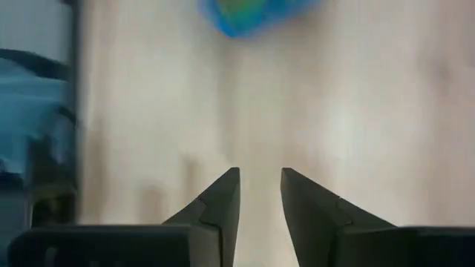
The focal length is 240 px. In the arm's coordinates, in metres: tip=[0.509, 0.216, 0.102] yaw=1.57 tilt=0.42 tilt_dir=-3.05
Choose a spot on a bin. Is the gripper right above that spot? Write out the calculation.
Bin: pixel (252, 15)
Spot straight below the gripper: (254, 161)
Offset right in the image ≈ -0.002 m
Offset up in the image ≈ 0.130 m
Image right, in the arm's axes = (cos(yaw), sin(yaw)) = (cos(1.57), sin(1.57)) = (0.001, 1.000)
Image up, in the arm's axes = (-sin(yaw), cos(yaw)) = (-1.000, 0.001)
Move = offset right × image right + offset up × image up = -0.002 × (0.001, 1.000) + 0.130 × (-1.000, 0.001) = (-0.130, -0.002) m
New position = tip + move = (0.509, 0.216) + (-0.130, -0.002) = (0.379, 0.214) m
Distance to move = √((-0.130)² + (-0.002)²) = 0.130 m
Lined up (within 0.02 m)? 0.130 ≥ 0.02, so no
